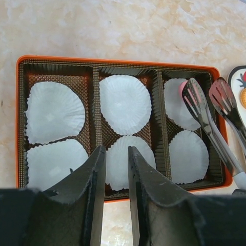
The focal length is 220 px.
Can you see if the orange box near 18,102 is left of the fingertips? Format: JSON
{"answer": true}
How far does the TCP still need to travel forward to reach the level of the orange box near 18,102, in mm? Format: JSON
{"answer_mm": 125}
